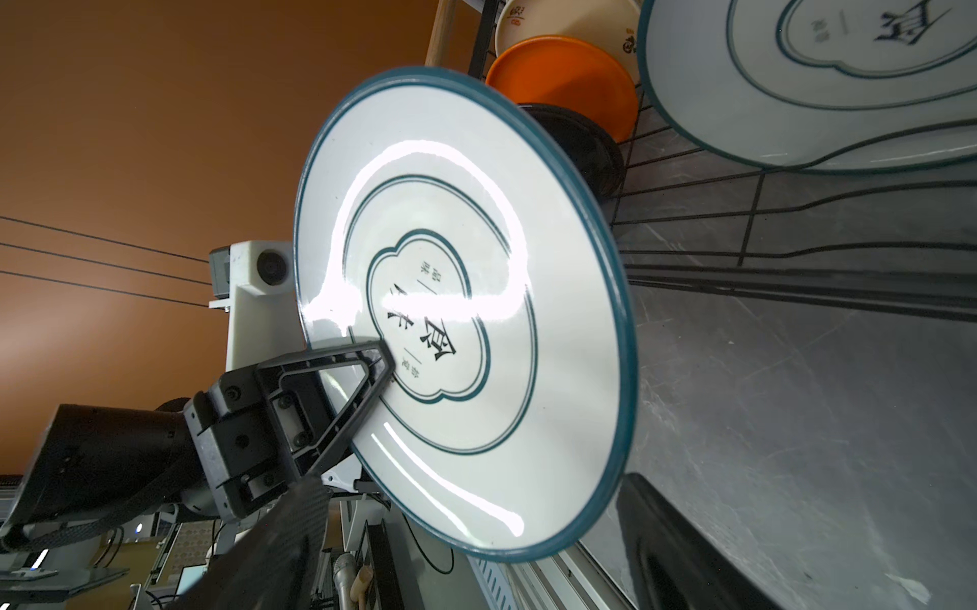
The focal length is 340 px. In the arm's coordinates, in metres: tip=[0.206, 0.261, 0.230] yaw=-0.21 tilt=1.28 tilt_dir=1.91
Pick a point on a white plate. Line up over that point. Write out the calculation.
White plate: pixel (456, 255)
Spot straight below the gripper: (559, 489)
Offset right in the image ≈ -0.002 m
Offset up in the image ≈ 0.072 m
Image right, in the arm's axes = (cos(yaw), sin(yaw)) = (cos(-0.21), sin(-0.21)) = (0.978, -0.208)
Image up, in the arm's axes = (-sin(yaw), cos(yaw)) = (0.208, 0.978)
Move = offset right × image right + offset up × image up = -0.002 × (0.978, -0.208) + 0.072 × (0.208, 0.978) = (0.013, 0.071) m
New position = tip + move = (0.206, 0.261) + (0.013, 0.071) = (0.219, 0.332) m
Length of the move = √(0.013² + 0.071²) = 0.072 m
Lined up already (within 0.02 m)? 0.072 ≥ 0.02, so no
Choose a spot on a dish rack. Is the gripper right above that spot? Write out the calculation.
Dish rack: pixel (866, 242)
Spot straight below the gripper: (559, 489)
Offset right in the image ≈ 0.069 m
Offset up in the image ≈ 0.113 m
Image right, in the arm's axes = (cos(yaw), sin(yaw)) = (cos(-0.21), sin(-0.21)) = (0.978, -0.208)
Image up, in the arm's axes = (-sin(yaw), cos(yaw)) = (0.208, 0.978)
Move = offset right × image right + offset up × image up = 0.069 × (0.978, -0.208) + 0.113 × (0.208, 0.978) = (0.091, 0.096) m
New position = tip + move = (0.206, 0.261) + (0.091, 0.096) = (0.297, 0.357) m
Length of the move = √(0.091² + 0.096²) = 0.132 m
Lined up (within 0.02 m)? 0.132 ≥ 0.02, so no
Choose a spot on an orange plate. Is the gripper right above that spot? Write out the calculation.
Orange plate: pixel (557, 70)
Spot straight below the gripper: (559, 489)
Offset right in the image ≈ -0.025 m
Offset up in the image ≈ 0.306 m
Image right, in the arm's axes = (cos(yaw), sin(yaw)) = (cos(-0.21), sin(-0.21)) = (0.978, -0.208)
Image up, in the arm's axes = (-sin(yaw), cos(yaw)) = (0.208, 0.978)
Move = offset right × image right + offset up × image up = -0.025 × (0.978, -0.208) + 0.306 × (0.208, 0.978) = (0.039, 0.304) m
New position = tip + move = (0.206, 0.261) + (0.039, 0.304) = (0.245, 0.565) m
Length of the move = √(0.039² + 0.304²) = 0.306 m
Lined up (within 0.02 m)? 0.306 ≥ 0.02, so no
